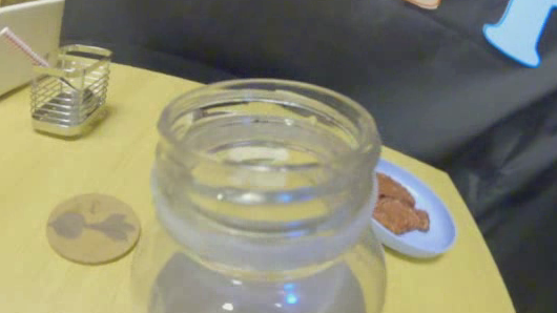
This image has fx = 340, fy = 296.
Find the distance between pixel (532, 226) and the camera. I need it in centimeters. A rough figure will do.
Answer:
76 centimetres
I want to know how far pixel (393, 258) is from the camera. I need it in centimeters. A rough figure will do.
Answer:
39 centimetres
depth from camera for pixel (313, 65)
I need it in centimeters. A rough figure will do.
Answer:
73 centimetres
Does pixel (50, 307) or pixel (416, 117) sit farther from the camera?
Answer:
pixel (416, 117)
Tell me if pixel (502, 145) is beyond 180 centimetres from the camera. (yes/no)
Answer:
no
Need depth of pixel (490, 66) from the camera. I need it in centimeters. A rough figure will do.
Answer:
65 centimetres
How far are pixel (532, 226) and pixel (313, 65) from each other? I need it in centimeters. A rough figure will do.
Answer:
76 centimetres
